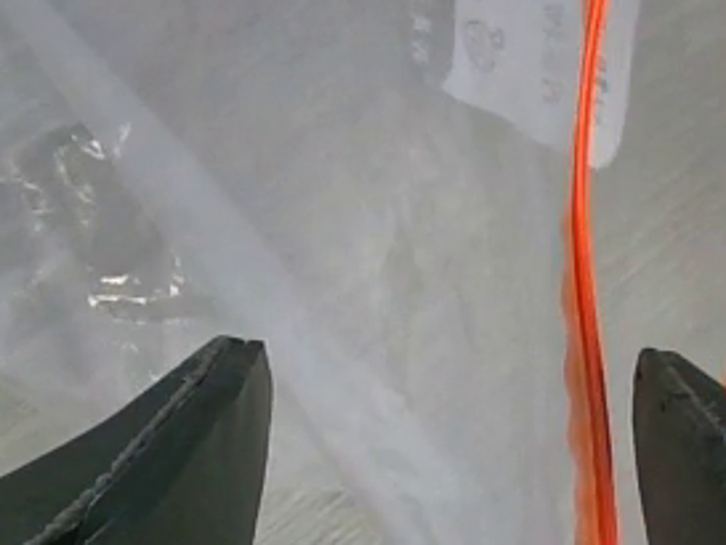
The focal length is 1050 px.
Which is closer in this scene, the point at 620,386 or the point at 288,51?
the point at 288,51

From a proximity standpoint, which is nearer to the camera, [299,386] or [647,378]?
[647,378]

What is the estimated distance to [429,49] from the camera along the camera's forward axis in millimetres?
340

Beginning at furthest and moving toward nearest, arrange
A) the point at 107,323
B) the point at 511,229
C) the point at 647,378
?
the point at 511,229
the point at 107,323
the point at 647,378

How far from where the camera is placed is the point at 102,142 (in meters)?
0.320

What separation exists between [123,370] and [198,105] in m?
0.084

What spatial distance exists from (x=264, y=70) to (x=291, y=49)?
0.011m

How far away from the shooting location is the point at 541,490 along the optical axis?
36.8 centimetres

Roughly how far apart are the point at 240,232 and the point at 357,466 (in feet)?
0.285

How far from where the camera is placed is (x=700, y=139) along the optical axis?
1.206 ft

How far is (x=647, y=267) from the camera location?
36.8cm

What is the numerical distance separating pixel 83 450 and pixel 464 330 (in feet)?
0.833

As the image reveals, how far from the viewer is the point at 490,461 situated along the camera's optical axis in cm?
36.2

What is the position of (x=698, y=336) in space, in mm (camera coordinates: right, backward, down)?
(124, -377, 24)

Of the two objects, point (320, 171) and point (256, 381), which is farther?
point (320, 171)

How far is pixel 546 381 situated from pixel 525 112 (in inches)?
3.70

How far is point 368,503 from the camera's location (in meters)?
0.353

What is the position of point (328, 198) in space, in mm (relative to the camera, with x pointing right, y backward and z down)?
(-10, -338, -24)

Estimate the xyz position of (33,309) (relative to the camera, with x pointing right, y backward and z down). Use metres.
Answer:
(-0.097, -0.321, 0.011)

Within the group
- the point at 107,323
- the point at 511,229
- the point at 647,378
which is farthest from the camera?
the point at 511,229

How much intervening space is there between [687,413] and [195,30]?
243 millimetres

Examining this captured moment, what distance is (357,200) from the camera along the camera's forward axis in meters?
0.340

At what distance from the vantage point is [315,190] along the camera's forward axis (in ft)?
1.104
